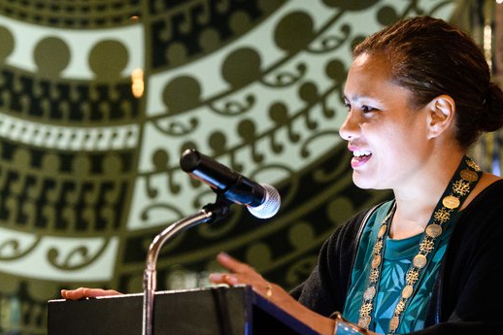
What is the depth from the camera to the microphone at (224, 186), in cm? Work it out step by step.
Edges: (179, 159), (279, 209)
Physical span across the line of sight ≈ 12.3 cm
Span in pixels = √((279 - 179)² + (209 - 159)²) = 112 px
Focal length ≈ 2170 px
Depth = focal length × physical span / span in pixels = 2170 × 12.3 / 112 = 238.3 cm
